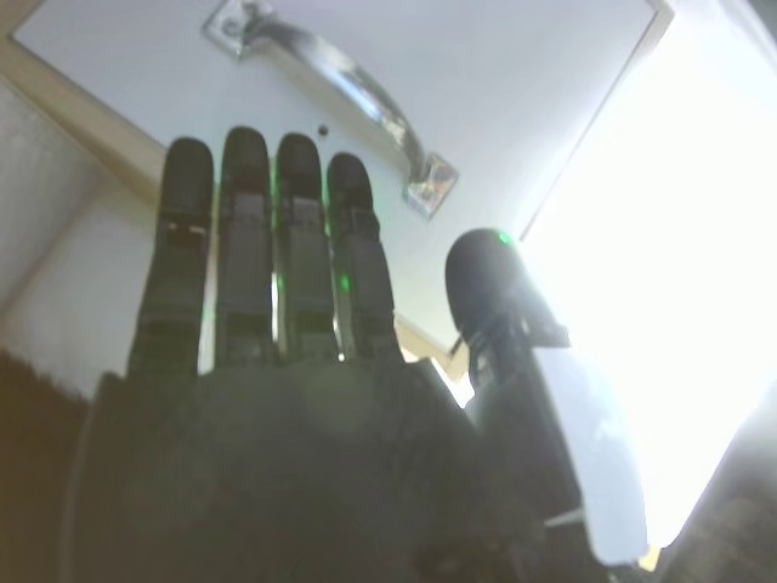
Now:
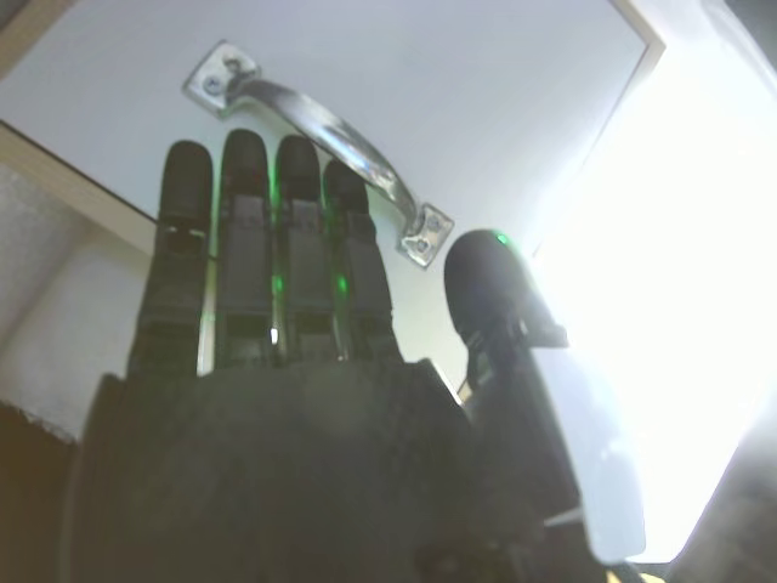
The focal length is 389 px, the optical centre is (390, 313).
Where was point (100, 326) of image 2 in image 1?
[109, 284]
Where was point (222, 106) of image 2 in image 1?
[239, 47]
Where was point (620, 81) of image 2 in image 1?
[628, 46]
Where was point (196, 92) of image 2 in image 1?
[214, 33]
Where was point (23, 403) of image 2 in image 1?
[32, 359]
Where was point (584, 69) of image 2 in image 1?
[593, 33]
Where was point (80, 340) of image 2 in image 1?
[89, 297]
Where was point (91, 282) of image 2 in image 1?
[101, 240]
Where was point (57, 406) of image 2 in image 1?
[65, 362]
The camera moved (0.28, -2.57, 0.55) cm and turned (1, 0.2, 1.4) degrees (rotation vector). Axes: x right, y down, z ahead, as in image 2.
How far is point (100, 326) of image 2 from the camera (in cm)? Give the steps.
Match in image 1: (109, 284)
Lens distortion: too large to triangulate
Depth ≈ 33.6 cm
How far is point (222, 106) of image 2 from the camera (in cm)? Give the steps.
Match in image 1: (239, 47)
Lens distortion: too large to triangulate
Depth ≈ 18.1 cm
